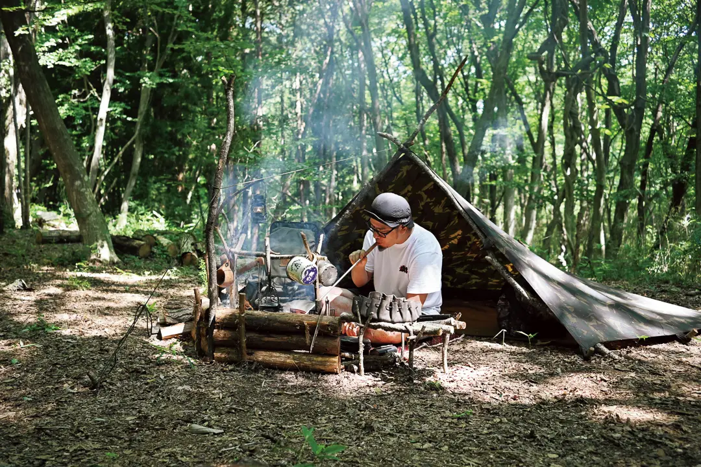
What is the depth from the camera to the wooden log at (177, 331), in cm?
463.7
